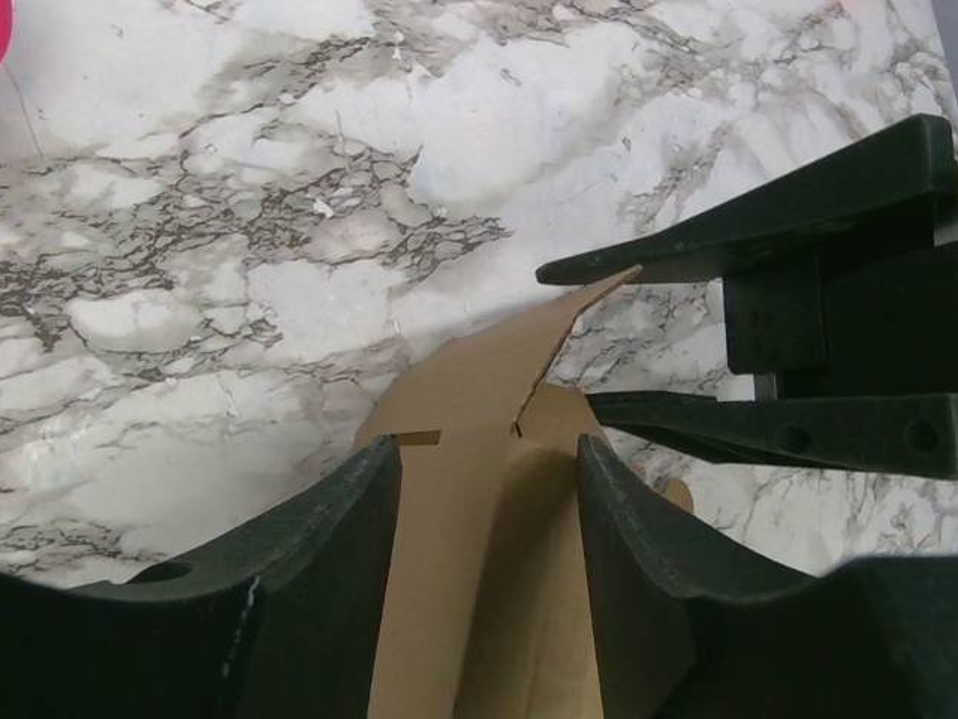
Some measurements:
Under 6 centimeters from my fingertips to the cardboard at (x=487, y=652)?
yes
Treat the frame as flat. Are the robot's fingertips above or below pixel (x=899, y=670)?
above
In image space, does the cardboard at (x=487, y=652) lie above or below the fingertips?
below
